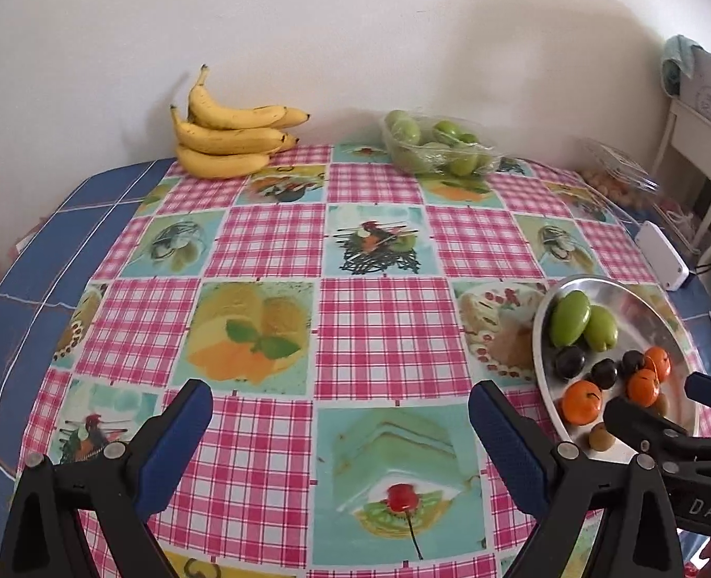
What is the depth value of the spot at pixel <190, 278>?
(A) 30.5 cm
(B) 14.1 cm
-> A
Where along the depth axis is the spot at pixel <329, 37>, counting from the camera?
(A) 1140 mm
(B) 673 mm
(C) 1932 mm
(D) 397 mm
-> D
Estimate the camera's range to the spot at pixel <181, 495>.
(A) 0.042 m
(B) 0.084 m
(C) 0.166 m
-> C
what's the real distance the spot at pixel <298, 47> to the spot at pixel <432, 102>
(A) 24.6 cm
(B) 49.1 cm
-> A
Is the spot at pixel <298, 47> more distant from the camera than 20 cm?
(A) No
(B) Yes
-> B
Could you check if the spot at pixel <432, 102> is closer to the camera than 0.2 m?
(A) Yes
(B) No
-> B
